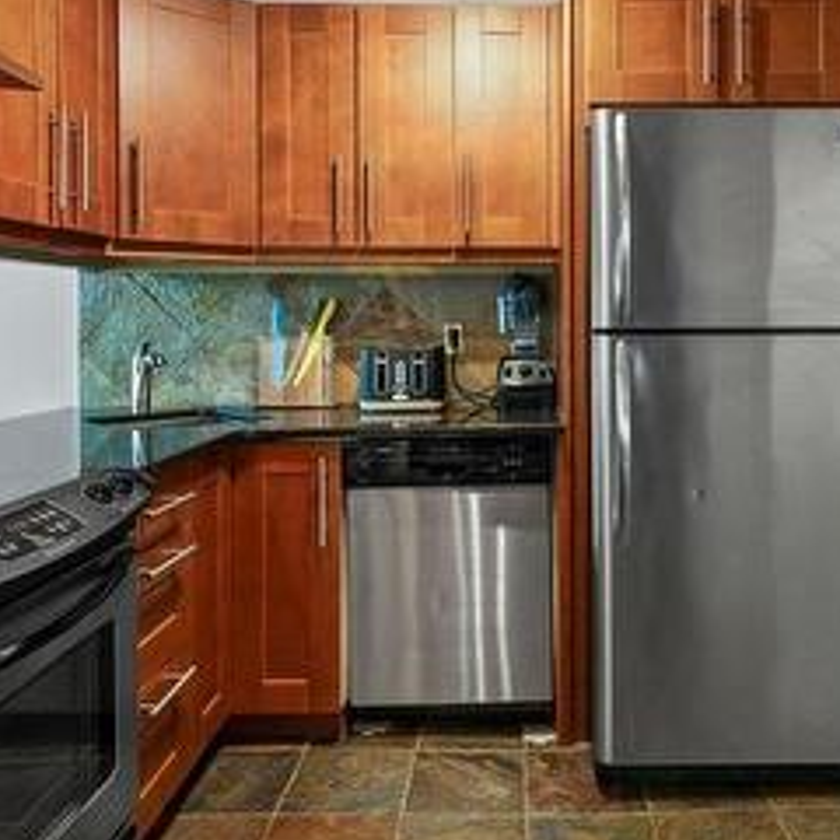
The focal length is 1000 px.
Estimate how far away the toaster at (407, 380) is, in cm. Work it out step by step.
Edge pixels: (358, 379), (447, 379)
Physical size ≈ 31.5 cm
Apparent size = 447 − 358 = 89 px
Depth = focal length × physical size / apparent size = 1000 × 31.5 / 89 = 353.9 cm
